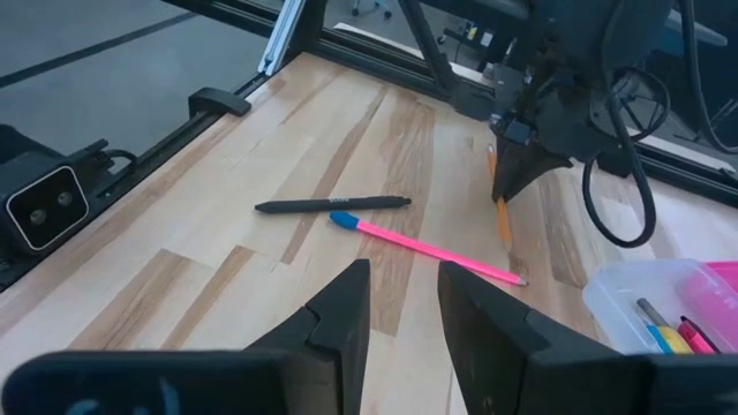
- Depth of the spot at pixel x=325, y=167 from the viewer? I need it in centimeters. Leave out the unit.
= 37.7
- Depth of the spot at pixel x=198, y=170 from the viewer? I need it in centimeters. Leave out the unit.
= 32.9
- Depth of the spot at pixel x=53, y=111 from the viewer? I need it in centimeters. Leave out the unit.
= 160.8
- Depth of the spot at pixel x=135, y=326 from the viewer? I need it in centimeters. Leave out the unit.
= 22.2
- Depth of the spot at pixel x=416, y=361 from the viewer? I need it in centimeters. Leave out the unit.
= 25.2
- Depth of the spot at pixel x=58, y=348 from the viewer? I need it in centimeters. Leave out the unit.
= 20.4
